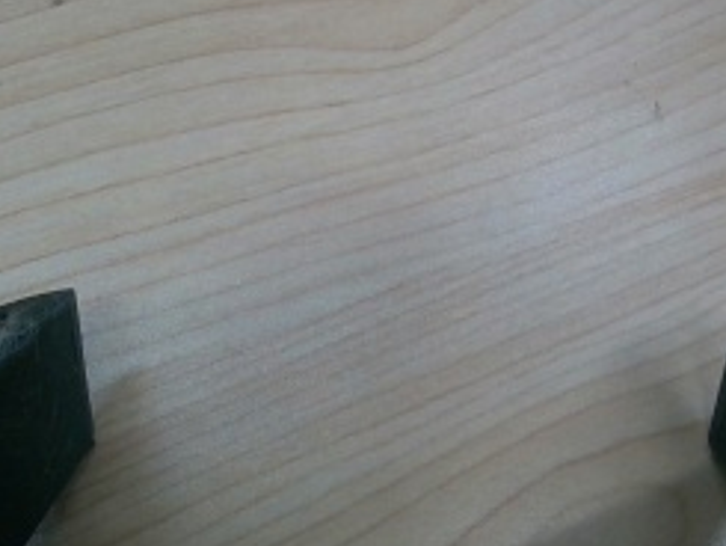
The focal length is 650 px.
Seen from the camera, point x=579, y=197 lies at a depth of 11.7 centimetres.
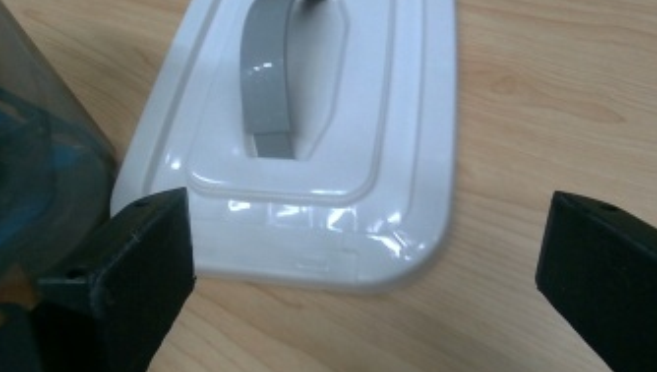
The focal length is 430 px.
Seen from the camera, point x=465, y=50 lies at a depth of 24.8 centimetres.
